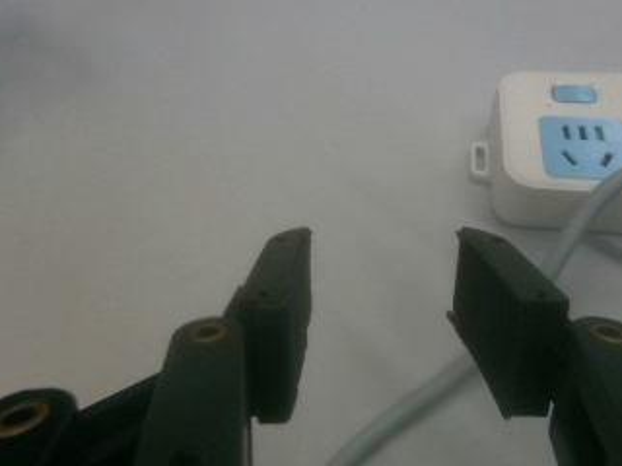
- What depth would a depth sensor at the camera report for the spot at pixel (603, 433)?
1: 13 centimeters 2: 8 centimeters 3: 3 centimeters 4: 5 centimeters
- 4
- depth of the spot at pixel (232, 30)
1: 29 centimeters 2: 47 centimeters
- 1
- Which has the larger distance to the camera, the spot at pixel (551, 272) or the spot at pixel (397, 249)?
1: the spot at pixel (551, 272) 2: the spot at pixel (397, 249)
- 2
- Which one is closer up, the spot at pixel (315, 35) or the spot at pixel (508, 109)?
1: the spot at pixel (508, 109) 2: the spot at pixel (315, 35)
- 1
- Now find how far the spot at pixel (603, 433) is from the spot at pixel (315, 35).
1: 27 centimeters 2: 15 centimeters
- 1
